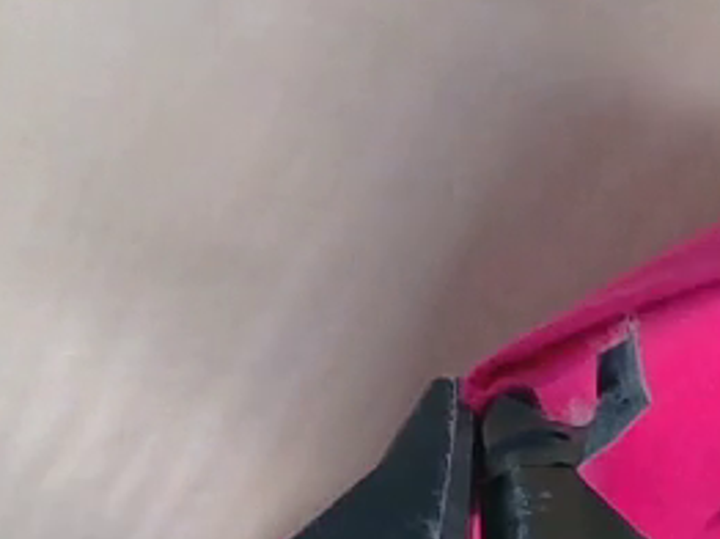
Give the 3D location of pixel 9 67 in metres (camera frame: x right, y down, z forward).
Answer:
(-0.122, -0.071, 0.398)

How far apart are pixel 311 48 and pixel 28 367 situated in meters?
0.187

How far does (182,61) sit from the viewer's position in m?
0.375

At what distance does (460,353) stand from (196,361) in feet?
0.347

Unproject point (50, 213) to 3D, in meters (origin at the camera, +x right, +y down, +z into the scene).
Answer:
(-0.113, -0.021, 0.418)

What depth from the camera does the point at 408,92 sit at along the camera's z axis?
0.353m

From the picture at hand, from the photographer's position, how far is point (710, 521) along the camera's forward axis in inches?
14.00

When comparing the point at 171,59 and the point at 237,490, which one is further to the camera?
the point at 237,490

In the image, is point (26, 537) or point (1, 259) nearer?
point (1, 259)

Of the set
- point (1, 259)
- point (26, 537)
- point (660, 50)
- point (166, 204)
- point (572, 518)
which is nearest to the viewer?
point (572, 518)

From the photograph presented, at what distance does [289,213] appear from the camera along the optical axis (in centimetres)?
38.5

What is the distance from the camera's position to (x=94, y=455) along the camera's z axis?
18.15 inches

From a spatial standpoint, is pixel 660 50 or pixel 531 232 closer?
pixel 660 50

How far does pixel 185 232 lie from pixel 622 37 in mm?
173

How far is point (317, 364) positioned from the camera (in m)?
0.407

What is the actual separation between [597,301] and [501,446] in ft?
0.787

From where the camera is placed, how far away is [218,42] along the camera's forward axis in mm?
368

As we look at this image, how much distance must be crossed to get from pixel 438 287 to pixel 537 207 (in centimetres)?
4.7

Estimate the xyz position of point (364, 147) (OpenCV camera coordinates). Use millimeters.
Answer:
(2, -41, 366)

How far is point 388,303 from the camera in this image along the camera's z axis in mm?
388

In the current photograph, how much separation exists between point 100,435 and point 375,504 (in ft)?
1.221

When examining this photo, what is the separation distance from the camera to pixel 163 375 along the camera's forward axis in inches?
17.03

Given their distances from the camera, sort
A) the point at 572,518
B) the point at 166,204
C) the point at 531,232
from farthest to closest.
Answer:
1. the point at 166,204
2. the point at 531,232
3. the point at 572,518
